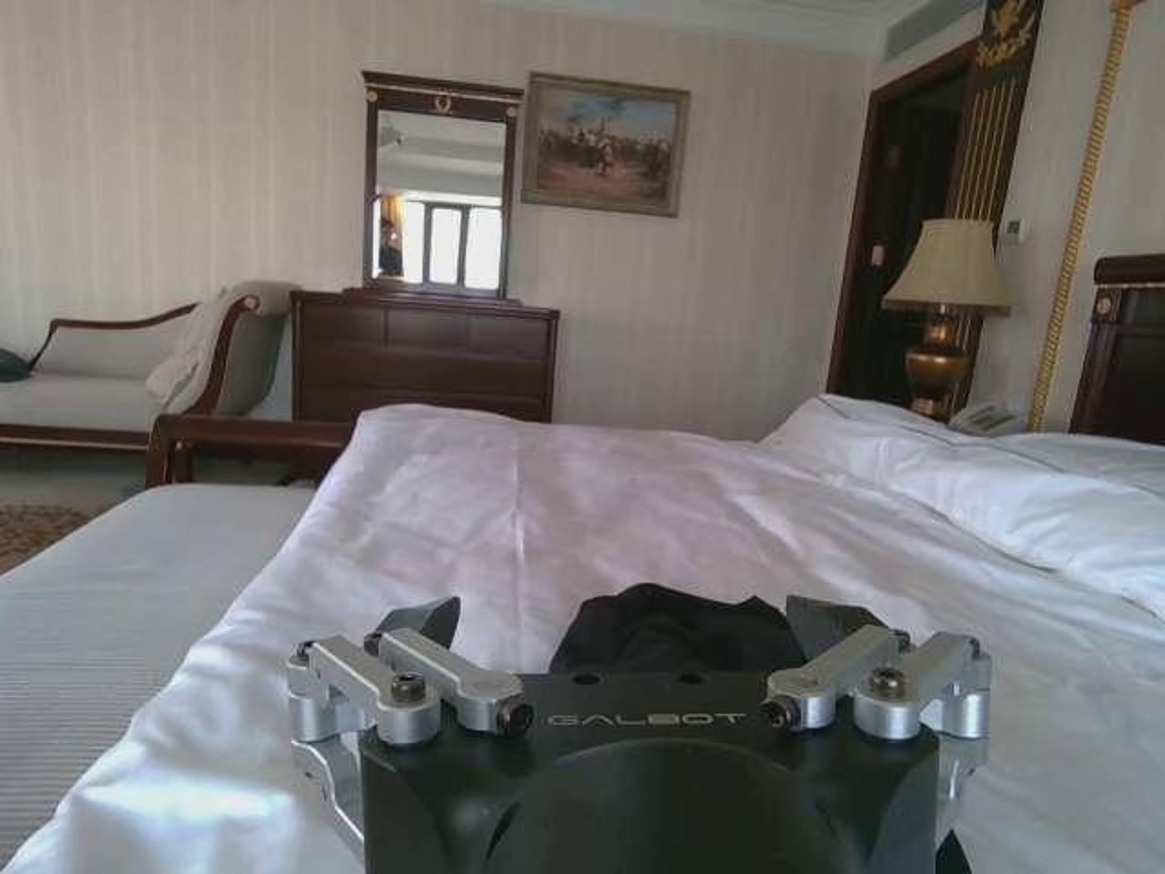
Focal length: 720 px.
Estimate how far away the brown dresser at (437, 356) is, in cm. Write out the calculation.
Physical size ≈ 113.1 cm
Edges: (293, 355), (553, 357)
Apparent size = √((553 − 293)² + (357 − 355)²) = 260 px
Depth = focal length × physical size ÷ apparent size = 720 × 113.1 ÷ 260 = 313.2 cm
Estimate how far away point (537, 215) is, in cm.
357.2
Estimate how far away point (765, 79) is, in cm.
358.0
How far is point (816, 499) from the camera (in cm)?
121.6
